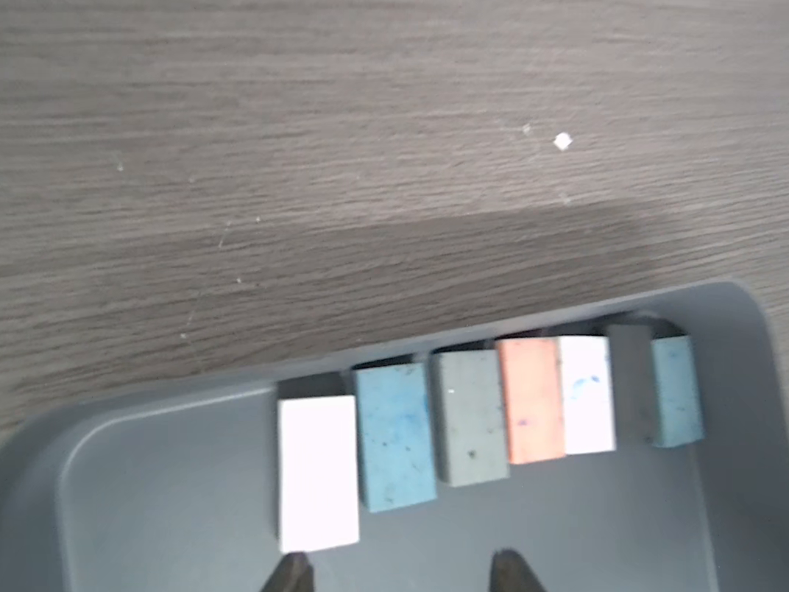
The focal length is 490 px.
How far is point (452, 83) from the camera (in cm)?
20.3
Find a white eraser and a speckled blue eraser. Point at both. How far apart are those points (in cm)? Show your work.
White eraser: at (318, 484), depth ≈ 15.5 cm
Speckled blue eraser: at (391, 389), depth ≈ 16.7 cm
Offset across the image ≈ 3.5 cm
Depth offset = 16.7 - 15.5 = 1.2 cm
Straight-line distance = √(offset across the image² + depth offset²) = √(3.5² + 1.2²) = 3.7 cm
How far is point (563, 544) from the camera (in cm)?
20.0
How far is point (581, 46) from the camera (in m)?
0.234
